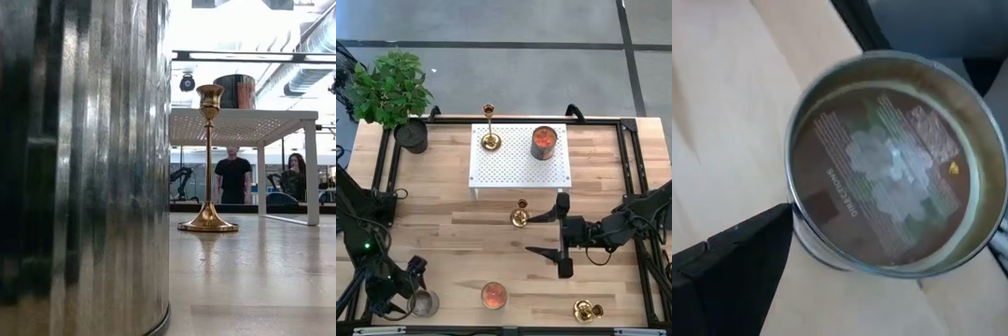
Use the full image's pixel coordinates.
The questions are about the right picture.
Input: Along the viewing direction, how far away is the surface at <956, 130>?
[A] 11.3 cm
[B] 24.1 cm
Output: A
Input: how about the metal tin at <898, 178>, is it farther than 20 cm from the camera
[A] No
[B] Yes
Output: A
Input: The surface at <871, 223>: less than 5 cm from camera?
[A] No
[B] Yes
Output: A
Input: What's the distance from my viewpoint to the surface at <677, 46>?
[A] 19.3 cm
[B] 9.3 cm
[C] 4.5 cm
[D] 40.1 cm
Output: A
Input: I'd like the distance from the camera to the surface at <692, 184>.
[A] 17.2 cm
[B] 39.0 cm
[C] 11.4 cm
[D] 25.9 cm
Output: A
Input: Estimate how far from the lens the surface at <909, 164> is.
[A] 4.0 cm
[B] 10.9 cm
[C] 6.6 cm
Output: B
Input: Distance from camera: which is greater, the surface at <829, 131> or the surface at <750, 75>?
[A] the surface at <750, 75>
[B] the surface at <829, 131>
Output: A
